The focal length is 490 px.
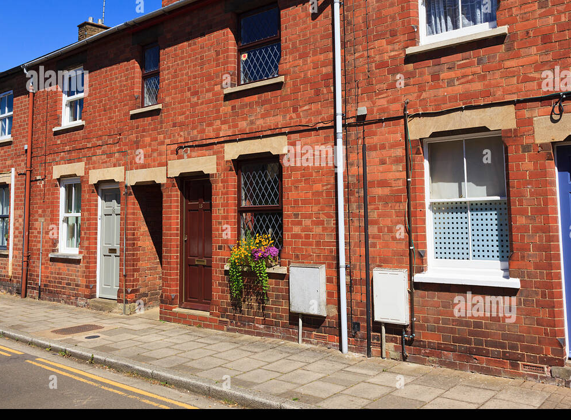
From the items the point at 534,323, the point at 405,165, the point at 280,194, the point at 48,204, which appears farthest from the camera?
the point at 48,204

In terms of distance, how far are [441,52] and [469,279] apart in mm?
3236

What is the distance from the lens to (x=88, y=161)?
1302cm

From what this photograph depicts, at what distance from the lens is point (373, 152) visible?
298 inches

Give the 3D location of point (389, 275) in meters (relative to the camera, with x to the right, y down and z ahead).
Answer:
(1.53, 0.96, 7.23)

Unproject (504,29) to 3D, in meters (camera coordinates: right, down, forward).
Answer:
(2.91, -2.40, 6.28)

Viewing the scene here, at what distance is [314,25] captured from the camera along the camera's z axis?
8.37 metres

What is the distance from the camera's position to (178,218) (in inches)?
423

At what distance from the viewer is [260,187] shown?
9.46 metres

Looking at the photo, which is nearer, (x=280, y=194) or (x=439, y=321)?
(x=439, y=321)

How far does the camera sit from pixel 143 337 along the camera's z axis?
9.39 meters

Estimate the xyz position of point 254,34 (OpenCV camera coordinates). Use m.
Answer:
(-0.61, -3.50, 9.70)

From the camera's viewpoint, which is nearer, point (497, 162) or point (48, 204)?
point (497, 162)

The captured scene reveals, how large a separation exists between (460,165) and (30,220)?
12.7m

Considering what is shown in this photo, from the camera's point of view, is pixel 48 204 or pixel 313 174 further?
pixel 48 204

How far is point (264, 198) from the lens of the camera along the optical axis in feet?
30.8

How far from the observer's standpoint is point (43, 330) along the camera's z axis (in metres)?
10.1

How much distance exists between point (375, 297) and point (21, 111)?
13100mm

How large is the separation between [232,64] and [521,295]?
6.74 meters

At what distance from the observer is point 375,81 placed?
759 cm

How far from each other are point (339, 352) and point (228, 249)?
3.06 m

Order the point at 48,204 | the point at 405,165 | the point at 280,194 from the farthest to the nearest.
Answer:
the point at 48,204, the point at 280,194, the point at 405,165
